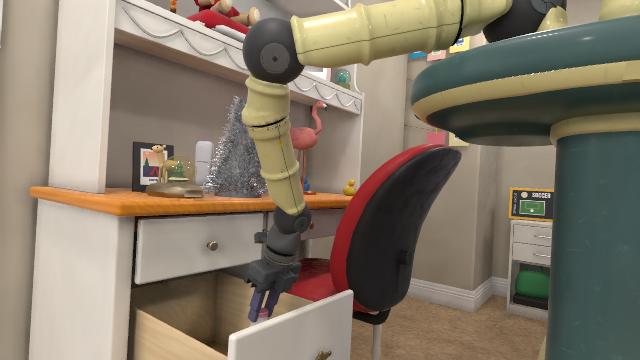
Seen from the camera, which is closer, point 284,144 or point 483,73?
point 483,73

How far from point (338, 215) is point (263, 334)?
68.9 centimetres

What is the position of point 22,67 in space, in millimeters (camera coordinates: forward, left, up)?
(912, 760, 287)

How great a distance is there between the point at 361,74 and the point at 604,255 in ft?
6.49

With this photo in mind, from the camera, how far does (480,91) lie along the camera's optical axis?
0.41 m

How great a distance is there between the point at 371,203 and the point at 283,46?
51.0 centimetres

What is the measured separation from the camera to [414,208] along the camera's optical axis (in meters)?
1.03

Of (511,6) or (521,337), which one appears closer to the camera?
(511,6)

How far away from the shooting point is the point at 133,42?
1046 mm

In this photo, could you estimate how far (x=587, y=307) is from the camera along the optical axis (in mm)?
394

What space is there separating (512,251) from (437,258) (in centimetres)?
48.7

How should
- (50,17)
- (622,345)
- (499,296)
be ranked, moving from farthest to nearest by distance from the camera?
(499,296), (50,17), (622,345)

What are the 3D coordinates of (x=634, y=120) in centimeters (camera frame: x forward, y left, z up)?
(36.7, -32.3, 6.1)

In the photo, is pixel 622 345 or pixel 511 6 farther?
pixel 511 6

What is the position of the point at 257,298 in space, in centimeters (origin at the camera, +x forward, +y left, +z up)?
(71.9, 12.6, -23.9)

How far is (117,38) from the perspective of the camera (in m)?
1.02

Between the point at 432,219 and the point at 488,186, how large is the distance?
0.49 m

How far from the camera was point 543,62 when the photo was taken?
1.160ft

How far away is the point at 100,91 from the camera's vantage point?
767 millimetres

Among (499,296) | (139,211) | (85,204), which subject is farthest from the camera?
(499,296)

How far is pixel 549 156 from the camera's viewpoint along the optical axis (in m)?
2.64

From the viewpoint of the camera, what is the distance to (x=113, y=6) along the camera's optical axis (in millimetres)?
772

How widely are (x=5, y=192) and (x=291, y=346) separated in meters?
0.84
